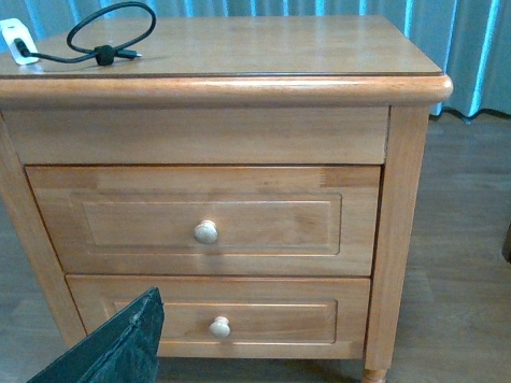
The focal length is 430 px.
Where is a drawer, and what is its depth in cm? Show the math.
Position in the image: (297, 221)
Edges: (44, 221), (375, 221)
Span in the image = 375 - 44 = 331 px
Real span ≈ 36.9 cm
Distance = focal length * real span / span in the image = 430 * 36.9 / 331 = 47.9 cm
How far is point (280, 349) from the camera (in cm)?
57.9
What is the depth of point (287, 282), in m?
0.51
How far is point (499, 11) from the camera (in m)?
1.42
